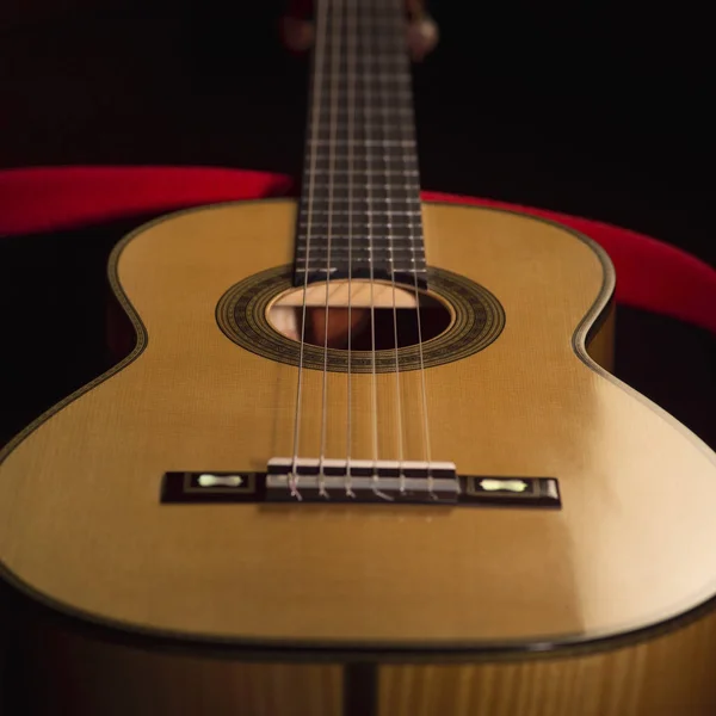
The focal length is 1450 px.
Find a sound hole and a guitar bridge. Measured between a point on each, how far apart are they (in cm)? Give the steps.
Sound hole: at (359, 315), depth ≈ 78.4 cm
Guitar bridge: at (358, 483), depth ≈ 59.6 cm
Offset across the image ≈ 7.5 cm
Depth offset = 78.4 - 59.6 = 18.8 cm
Straight-line distance = √(offset across the image² + depth offset²) = √(7.5² + 18.8²) = 20.2 cm
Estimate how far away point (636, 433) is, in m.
0.632
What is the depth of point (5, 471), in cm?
60.5
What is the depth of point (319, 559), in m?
0.566
